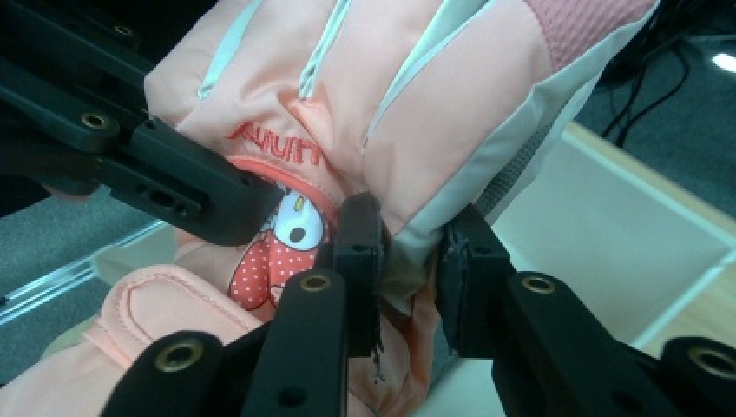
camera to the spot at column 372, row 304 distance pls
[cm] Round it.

Roughly 7 centimeters.

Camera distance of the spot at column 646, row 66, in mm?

Roughly 1388 millimeters.

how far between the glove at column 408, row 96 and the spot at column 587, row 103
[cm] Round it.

Roughly 149 centimeters.

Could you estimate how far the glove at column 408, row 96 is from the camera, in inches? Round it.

Roughly 3 inches.

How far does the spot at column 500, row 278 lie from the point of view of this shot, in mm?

Roughly 74 millimeters.

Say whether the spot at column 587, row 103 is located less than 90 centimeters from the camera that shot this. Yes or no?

No.

